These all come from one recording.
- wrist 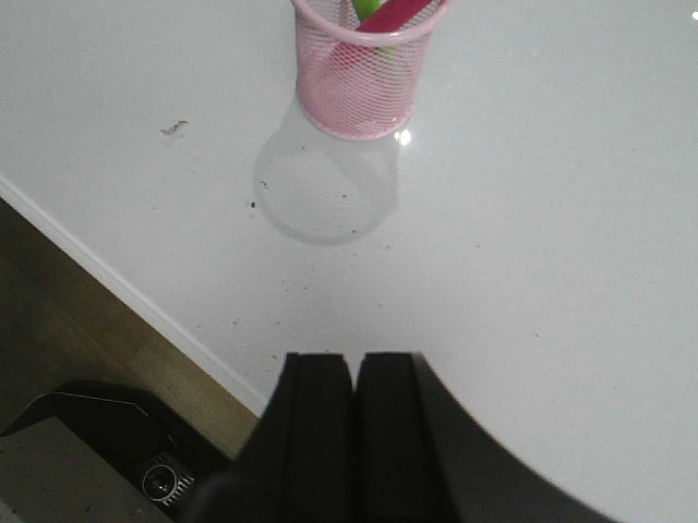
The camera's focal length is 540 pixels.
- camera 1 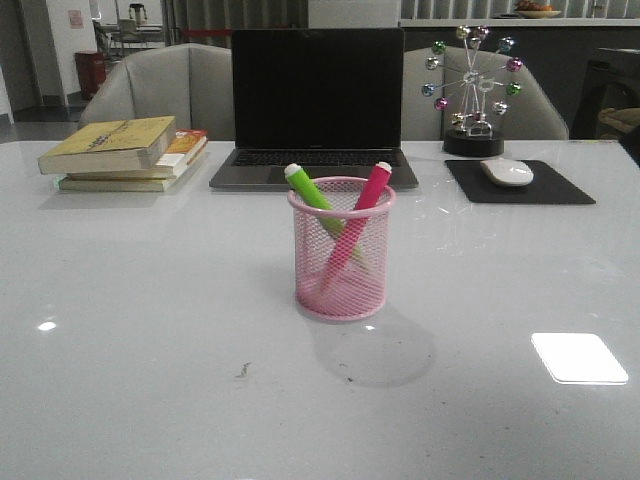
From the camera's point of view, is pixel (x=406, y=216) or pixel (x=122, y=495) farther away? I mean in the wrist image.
pixel (x=122, y=495)
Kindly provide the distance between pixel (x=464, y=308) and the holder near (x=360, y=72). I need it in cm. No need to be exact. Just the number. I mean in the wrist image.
15
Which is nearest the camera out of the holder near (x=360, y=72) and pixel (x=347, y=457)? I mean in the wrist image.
pixel (x=347, y=457)
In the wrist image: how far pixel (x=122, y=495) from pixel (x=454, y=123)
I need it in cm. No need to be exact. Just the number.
74
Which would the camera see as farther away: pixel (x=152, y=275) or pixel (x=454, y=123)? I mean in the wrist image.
pixel (x=454, y=123)
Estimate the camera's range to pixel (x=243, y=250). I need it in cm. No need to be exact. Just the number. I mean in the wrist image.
33
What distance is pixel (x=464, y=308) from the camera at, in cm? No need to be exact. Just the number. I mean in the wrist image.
32
